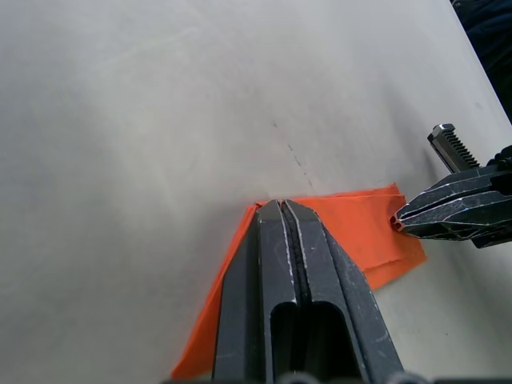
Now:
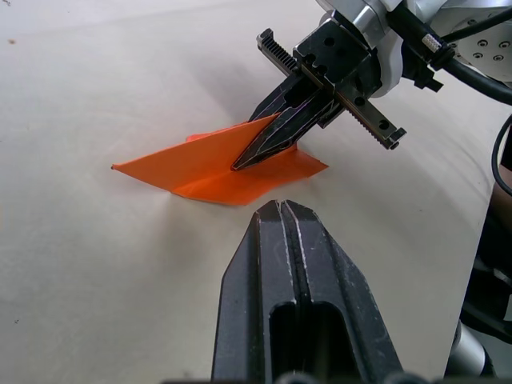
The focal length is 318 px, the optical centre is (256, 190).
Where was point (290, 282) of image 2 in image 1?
on the gripper
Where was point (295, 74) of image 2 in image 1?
moved
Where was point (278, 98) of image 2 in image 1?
moved
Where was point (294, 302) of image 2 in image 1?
on the gripper
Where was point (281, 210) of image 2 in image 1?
on the gripper
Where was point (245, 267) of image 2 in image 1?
on the gripper
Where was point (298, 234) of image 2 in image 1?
on the gripper
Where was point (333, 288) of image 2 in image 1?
on the gripper
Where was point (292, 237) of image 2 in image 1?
on the gripper
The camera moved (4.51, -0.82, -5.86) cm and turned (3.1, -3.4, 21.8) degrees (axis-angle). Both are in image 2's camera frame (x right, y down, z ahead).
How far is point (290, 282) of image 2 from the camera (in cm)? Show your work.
Same point in image 1: it moves with the camera, so can't triangulate
Depth ≈ 6.3 cm
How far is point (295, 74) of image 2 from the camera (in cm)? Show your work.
Same point in image 1: it moved, so can't triangulate
Depth ≈ 20.3 cm
